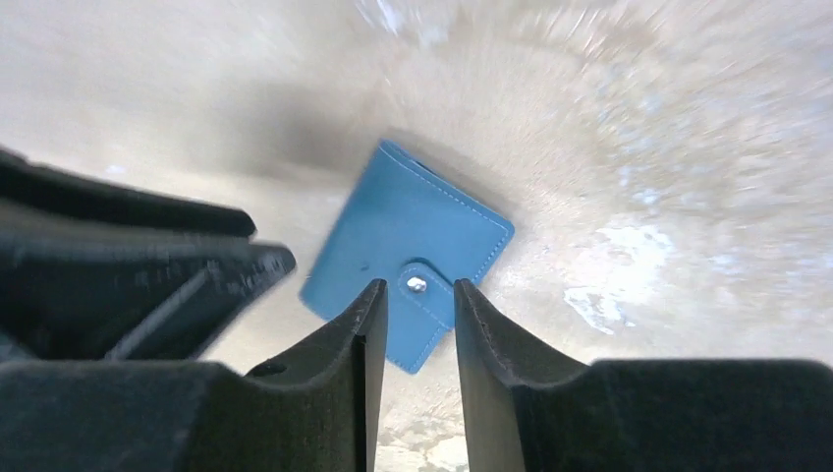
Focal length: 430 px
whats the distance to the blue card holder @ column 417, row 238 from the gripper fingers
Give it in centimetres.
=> around 6.0cm
